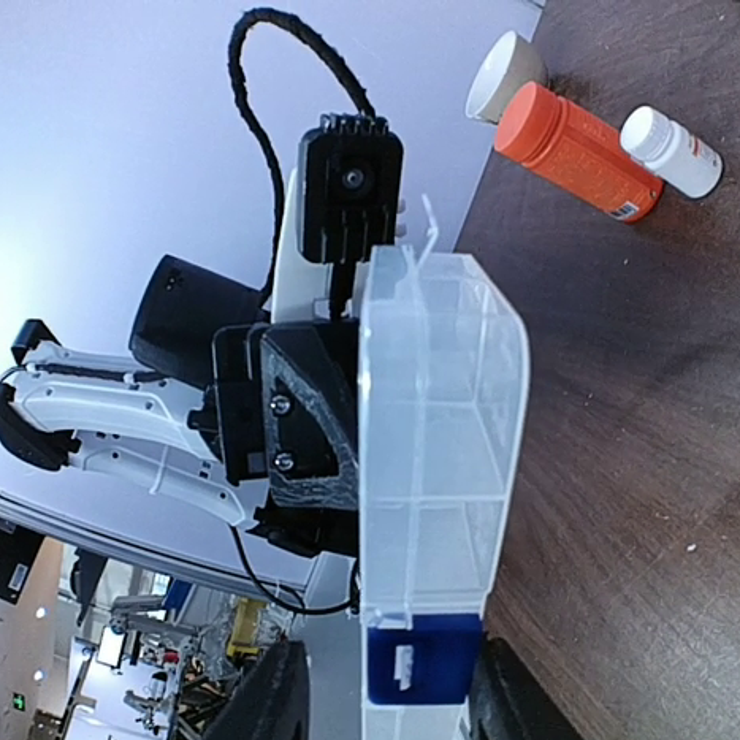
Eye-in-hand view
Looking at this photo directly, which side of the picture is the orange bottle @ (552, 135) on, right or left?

right

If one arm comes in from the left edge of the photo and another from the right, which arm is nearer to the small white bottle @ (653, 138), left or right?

right

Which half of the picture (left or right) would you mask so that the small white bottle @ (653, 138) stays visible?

left

